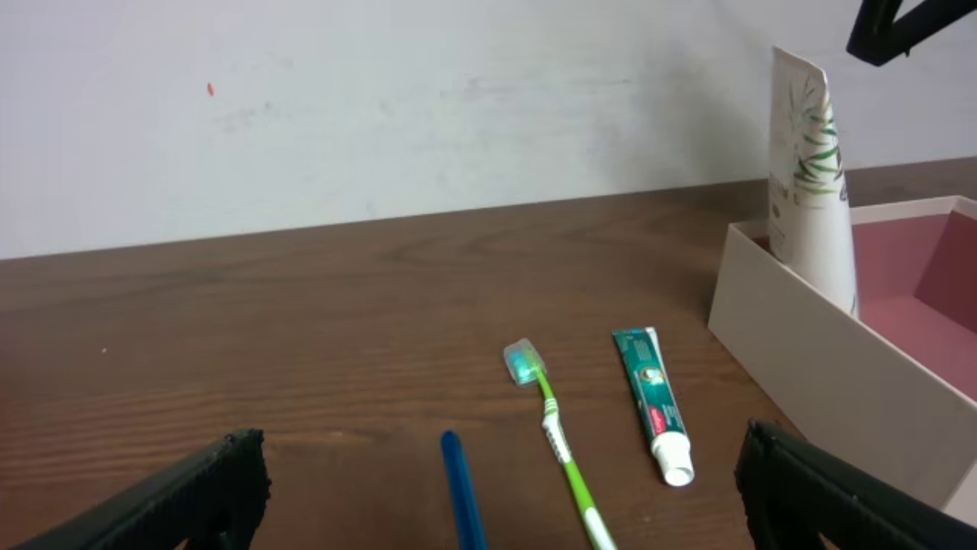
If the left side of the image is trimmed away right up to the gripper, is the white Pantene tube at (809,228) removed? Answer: no
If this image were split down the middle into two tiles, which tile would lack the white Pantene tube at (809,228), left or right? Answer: left
